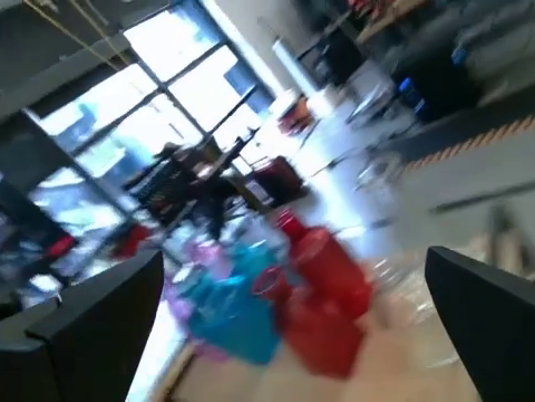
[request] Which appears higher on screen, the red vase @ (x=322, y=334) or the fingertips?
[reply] the fingertips
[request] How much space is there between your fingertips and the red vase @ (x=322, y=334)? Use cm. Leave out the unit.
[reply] 23.6
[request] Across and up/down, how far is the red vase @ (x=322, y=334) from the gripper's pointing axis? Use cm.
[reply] right by 4.4 and down by 16.6
